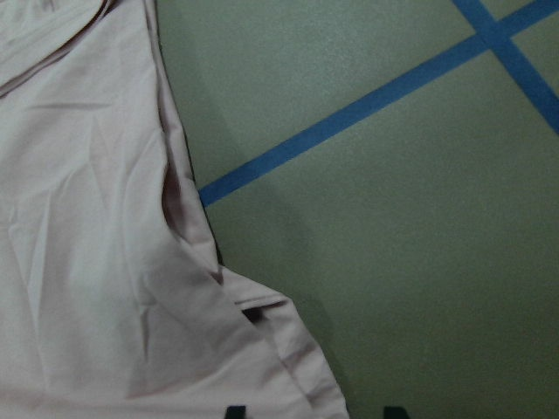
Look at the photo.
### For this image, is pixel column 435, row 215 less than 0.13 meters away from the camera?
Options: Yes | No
No

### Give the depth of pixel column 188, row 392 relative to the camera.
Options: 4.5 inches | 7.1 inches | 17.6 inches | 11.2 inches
7.1 inches

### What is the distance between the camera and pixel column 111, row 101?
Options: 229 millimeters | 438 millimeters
229 millimeters

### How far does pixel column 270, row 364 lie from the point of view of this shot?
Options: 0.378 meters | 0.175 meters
0.175 meters

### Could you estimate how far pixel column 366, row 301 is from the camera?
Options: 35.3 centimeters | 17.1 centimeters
17.1 centimeters

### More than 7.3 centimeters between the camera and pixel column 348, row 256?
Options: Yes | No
Yes

